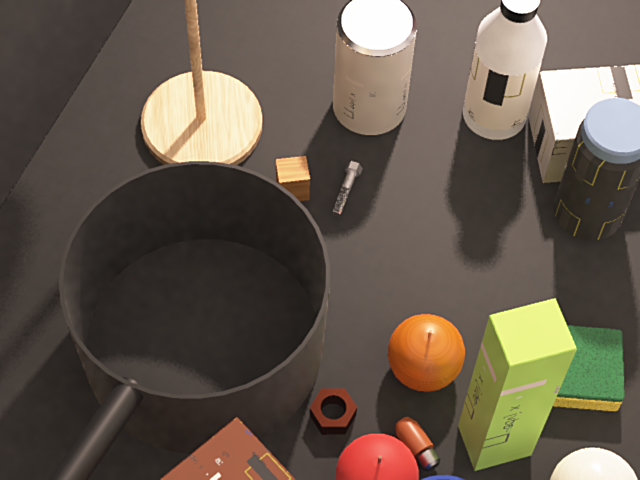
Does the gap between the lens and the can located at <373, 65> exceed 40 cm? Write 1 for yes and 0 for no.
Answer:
1
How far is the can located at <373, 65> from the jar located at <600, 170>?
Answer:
My estimate is 20.4 cm.
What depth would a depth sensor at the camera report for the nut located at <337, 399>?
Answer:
106.2 cm or so.
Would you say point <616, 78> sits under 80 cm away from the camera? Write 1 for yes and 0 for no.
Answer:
0
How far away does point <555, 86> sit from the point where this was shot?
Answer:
Looks like 114.9 cm.
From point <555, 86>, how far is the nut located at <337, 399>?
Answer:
Looks like 32.9 cm.
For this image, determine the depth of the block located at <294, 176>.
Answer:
Roughly 113.8 cm.
